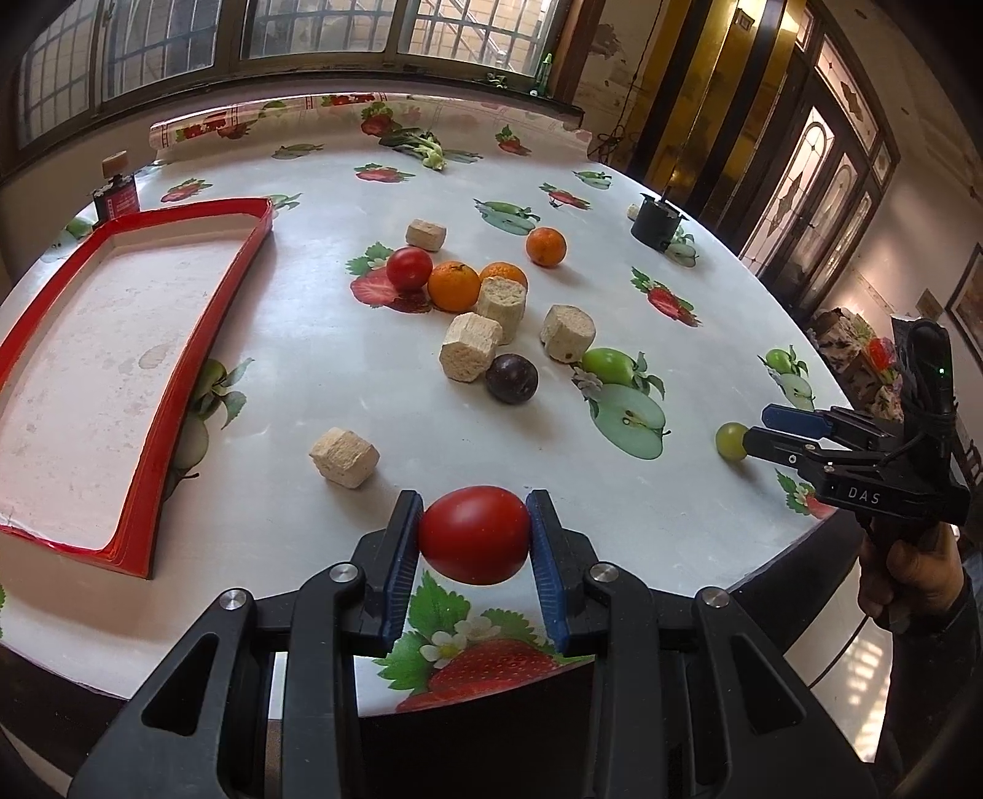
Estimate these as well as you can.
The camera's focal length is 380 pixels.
Query: If a robot mixed up left and right and fetched what it thought was the right one of the red tomato at pixel 475,533 and the green fruit at pixel 730,440 in this image, which would it bring, the green fruit at pixel 730,440 or the red tomato at pixel 475,533?
Result: the red tomato
Query: Scanning the image left to right, which of the green fruit at pixel 730,440 or the dark plum would the arm reach last?
Result: the green fruit
Query: Which side of the red tray at pixel 185,363 would you tap to send it away from the middle of the picture, left or right?
Result: right
Query: To keep the part of the red tray at pixel 185,363 in view, which half of the photo should you cover, the left or right?
Result: right
